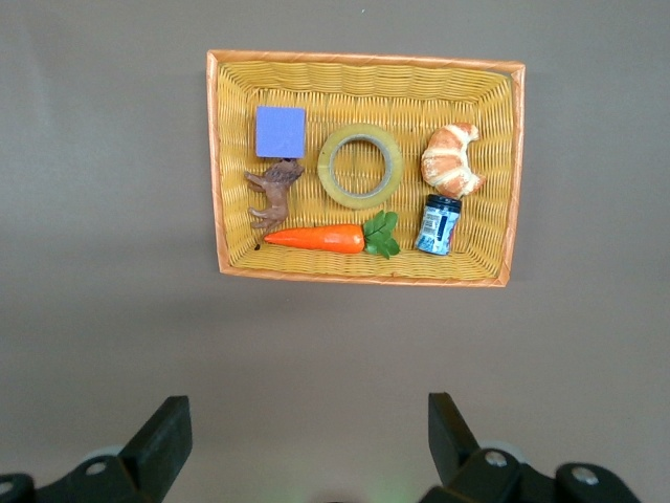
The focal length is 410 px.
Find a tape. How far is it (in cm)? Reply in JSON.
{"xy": [371, 133], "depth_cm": 53.7}
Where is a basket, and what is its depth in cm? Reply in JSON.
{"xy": [405, 94], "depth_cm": 55.1}
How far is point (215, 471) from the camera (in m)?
0.670
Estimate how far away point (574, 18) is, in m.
0.539
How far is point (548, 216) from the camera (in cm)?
58.9
